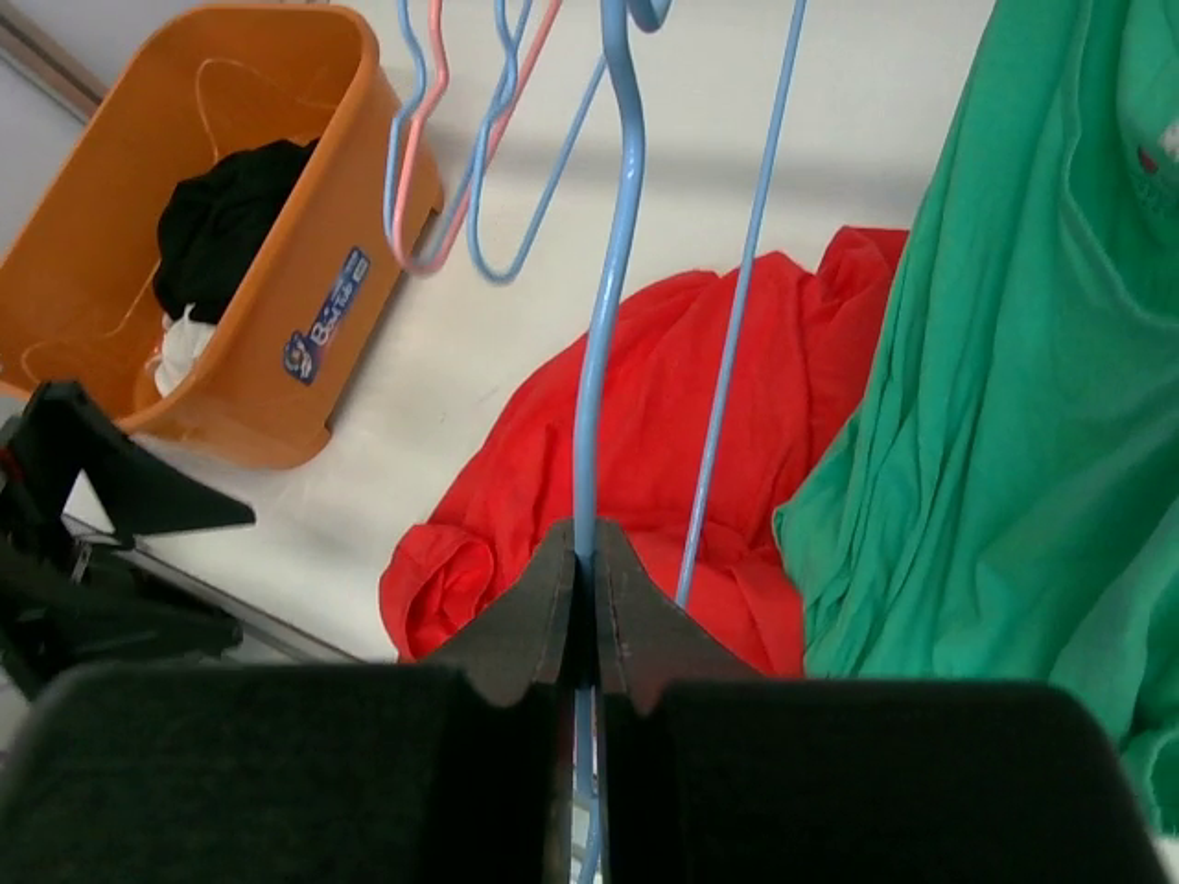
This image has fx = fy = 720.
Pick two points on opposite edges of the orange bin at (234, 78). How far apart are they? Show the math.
Physical span ≈ 29.6 cm
Edges: (63, 167), (398, 269)
Apparent span = sqrt((398 - 63)^2 + (269 - 167)^2) = 350 px
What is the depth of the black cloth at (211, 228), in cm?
63.2
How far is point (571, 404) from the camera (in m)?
0.557
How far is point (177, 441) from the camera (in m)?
0.536
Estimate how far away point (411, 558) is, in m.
0.542
